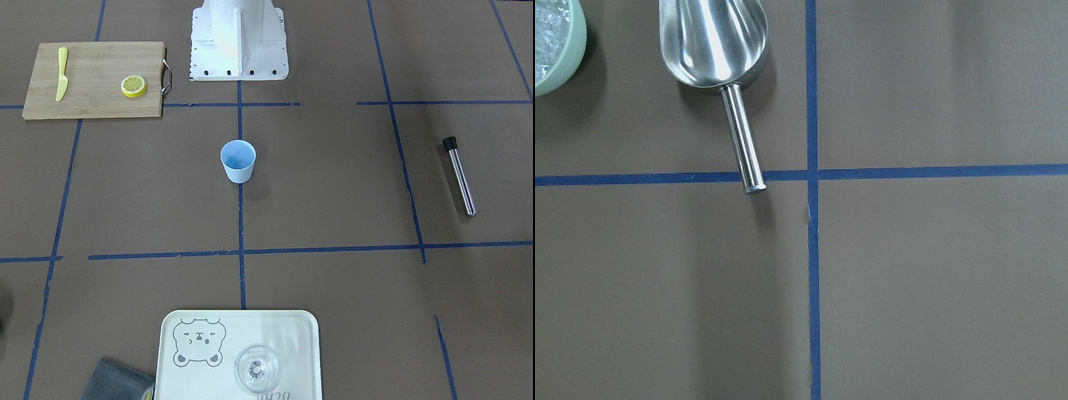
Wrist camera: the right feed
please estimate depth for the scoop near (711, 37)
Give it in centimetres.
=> Approximately 35.1 cm.
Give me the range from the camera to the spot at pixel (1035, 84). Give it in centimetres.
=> Approximately 35.5 cm.
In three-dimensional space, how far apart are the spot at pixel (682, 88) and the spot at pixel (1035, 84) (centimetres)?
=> Approximately 33.4 cm.
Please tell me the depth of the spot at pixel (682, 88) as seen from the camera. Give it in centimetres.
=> Approximately 37.9 cm.
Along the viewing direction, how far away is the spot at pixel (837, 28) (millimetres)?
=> Approximately 367 mm.
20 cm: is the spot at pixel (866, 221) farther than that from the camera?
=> Yep.
